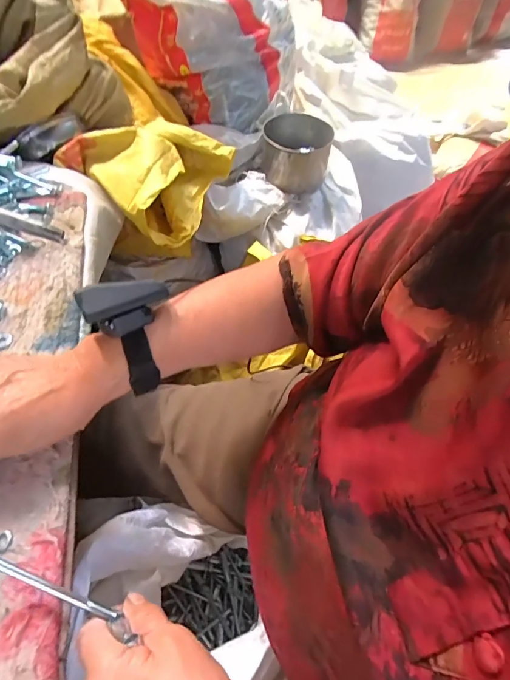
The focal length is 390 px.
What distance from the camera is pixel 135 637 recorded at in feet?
0.85

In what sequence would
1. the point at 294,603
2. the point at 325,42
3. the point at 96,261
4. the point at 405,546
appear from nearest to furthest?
the point at 405,546 → the point at 294,603 → the point at 96,261 → the point at 325,42

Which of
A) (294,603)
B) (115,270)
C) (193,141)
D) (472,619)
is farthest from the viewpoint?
(115,270)

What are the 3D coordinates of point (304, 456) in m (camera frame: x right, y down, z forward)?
(0.040, 0.094, 0.317)

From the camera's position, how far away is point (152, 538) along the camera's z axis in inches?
18.02

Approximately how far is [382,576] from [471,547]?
56 millimetres

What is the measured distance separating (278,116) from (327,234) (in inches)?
10.18

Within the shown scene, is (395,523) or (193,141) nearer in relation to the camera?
(395,523)

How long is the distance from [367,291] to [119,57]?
74.9cm

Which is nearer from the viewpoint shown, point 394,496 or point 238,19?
point 394,496

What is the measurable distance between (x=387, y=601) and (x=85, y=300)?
0.930ft

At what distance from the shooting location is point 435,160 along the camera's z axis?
57.17 inches

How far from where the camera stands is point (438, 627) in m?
0.19

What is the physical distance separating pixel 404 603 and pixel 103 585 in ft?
1.17

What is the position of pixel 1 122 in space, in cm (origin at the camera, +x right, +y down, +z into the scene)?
(-33.4, -28.6, 51.4)

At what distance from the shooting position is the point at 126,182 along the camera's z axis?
545 mm

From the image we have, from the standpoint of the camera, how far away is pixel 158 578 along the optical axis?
453mm

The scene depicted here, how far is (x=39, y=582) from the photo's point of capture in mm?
263

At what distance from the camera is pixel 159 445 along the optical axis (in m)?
0.52

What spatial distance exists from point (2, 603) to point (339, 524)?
24.7cm

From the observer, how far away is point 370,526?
0.23 metres

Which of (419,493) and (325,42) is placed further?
(325,42)

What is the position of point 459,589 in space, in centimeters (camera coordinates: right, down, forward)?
(10.1, 12.3, 19.3)
